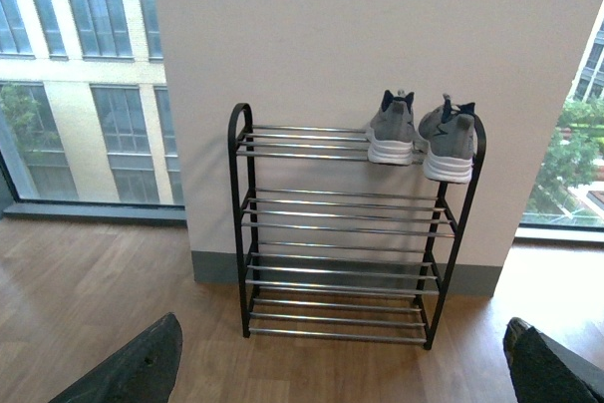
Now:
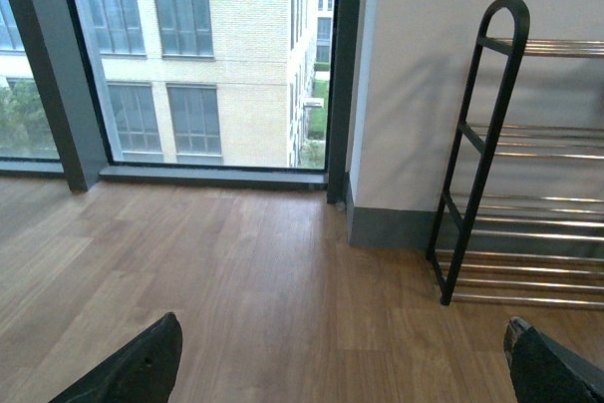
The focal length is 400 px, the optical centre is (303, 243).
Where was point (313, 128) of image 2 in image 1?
hidden
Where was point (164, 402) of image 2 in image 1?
on the gripper
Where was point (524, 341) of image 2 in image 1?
on the gripper
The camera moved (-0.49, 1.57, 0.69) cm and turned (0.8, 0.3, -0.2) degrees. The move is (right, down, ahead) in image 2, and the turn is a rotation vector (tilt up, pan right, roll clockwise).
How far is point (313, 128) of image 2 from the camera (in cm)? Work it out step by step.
In image 1: hidden, so can't triangulate
Depth: about 140.0 cm
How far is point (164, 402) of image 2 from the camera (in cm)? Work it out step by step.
In image 1: it moves with the camera, so can't triangulate
Depth: about 9.0 cm
